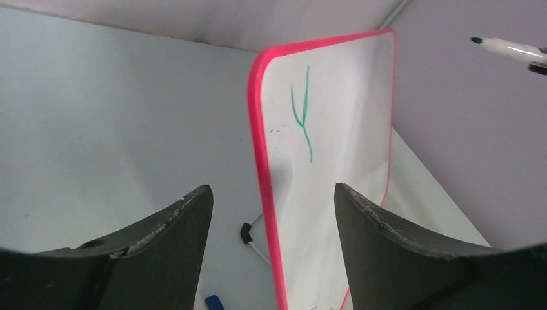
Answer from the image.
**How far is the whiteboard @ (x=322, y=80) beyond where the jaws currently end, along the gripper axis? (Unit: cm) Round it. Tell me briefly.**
Still 9 cm.

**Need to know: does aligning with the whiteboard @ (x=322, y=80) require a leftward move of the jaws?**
No

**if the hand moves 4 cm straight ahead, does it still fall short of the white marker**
Yes

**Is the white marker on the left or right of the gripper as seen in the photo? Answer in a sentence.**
I'd say right.

